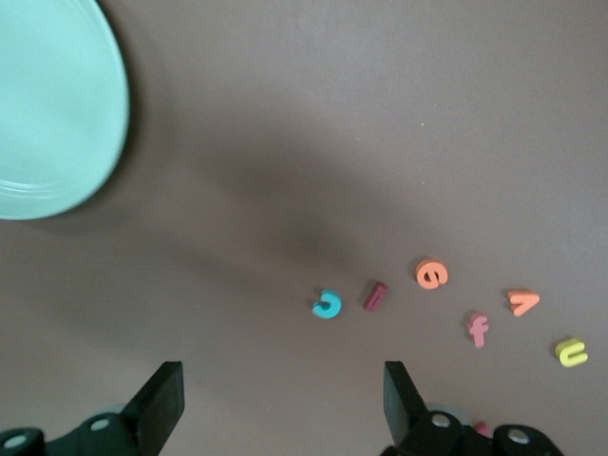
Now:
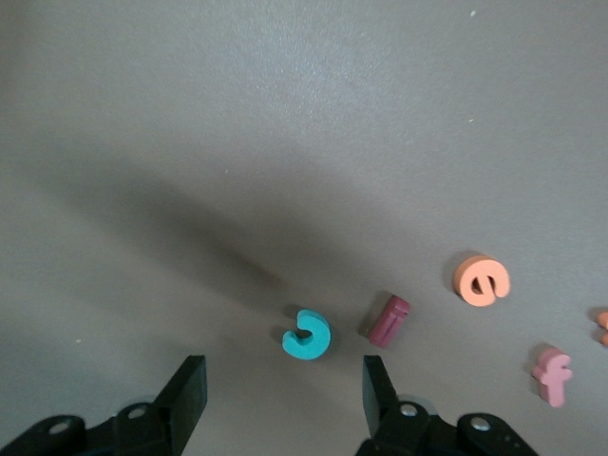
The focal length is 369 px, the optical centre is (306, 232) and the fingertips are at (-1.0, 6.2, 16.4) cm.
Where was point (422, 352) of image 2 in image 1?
[396, 315]
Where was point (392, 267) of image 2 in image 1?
[377, 265]
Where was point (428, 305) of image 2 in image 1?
[399, 287]
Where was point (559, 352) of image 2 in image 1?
[480, 315]
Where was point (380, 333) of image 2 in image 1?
[370, 304]
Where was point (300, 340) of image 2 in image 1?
[322, 307]
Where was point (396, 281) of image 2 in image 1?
[380, 273]
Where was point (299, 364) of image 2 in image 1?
[321, 320]
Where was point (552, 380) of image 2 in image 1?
[476, 331]
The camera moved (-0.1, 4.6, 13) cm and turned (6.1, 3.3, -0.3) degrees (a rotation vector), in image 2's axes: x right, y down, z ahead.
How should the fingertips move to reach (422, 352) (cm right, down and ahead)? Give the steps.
Same point in image 1: (396, 315)
Lens distortion: small
Without the rotation = (396, 315) rotated by (-6.1, -3.3, 0.3) degrees = (376, 357)
Parallax in x = 376 - 422 = -46 px
Pixels from centre = 376 - 306 = 70 px
Depth = (focal length × move right - pixels from centre × move ahead) / parallax = (369 × (-0.1) - 70 × 13) / (-46) = (-36.9 - 910) / (-46) = -946.9 / (-46) = 20.6 cm
Right of the camera = (x - centre x) × depth / focal length = (422 - 306) × 20.6 / 369 = 6.5 cm
Down from the camera = (y - centre y) × depth / focal length = (352 - 232) × 20.6 / 369 = 6.7 cm
From the fingertips = (right, down, depth) - fingertips = (6.5, 6.7, 20.6) - (-1.0, 6.2, 16.4) = (7.5, 0.5, 4.2) cm
Would closing now pinch that exact spot? no
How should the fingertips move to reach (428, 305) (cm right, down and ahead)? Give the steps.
Same point in image 1: (399, 287)
Lens distortion: small
Without the rotation = (399, 287) rotated by (-6.1, -3.3, 0.3) degrees = (378, 327)
Parallax in x = 378 - 428 = -50 px
Pixels from centre = 378 - 306 = 72 px
Depth = (focal length × move right - pixels from centre × move ahead) / parallax = (369 × (-0.1) - 72 × 13) / (-50) = (-36.9 - 936) / (-50) = -972.9 / (-50) = 19.5 cm
Right of the camera = (x - centre x) × depth / focal length = (428 - 306) × 19.5 / 369 = 6.4 cm
Down from the camera = (y - centre y) × depth / focal length = (305 - 232) × 19.5 / 369 = 3.9 cm
From the fingertips = (right, down, depth) - fingertips = (6.4, 3.9, 19.5) - (-1.0, 6.2, 16.4) = (7.4, -2.3, 3.1) cm
Would closing now pinch that exact spot? no
